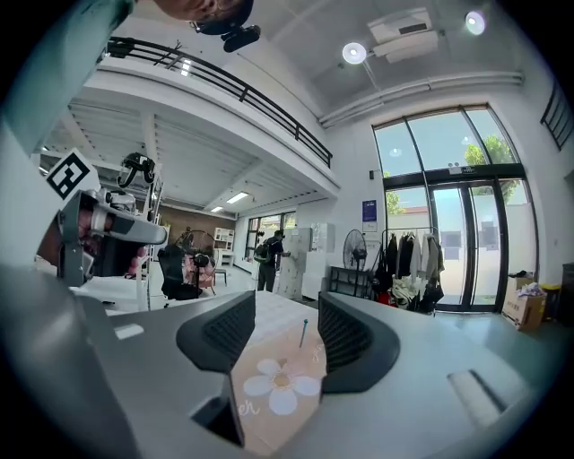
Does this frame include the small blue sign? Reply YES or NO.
YES
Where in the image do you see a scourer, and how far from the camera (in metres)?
This image doesn't seem to have a scourer in it.
